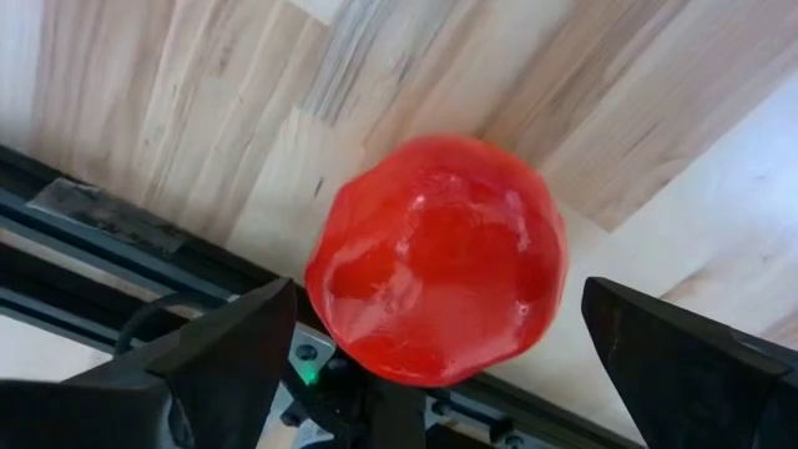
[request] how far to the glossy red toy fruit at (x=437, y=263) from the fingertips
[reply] approx 1.3 cm
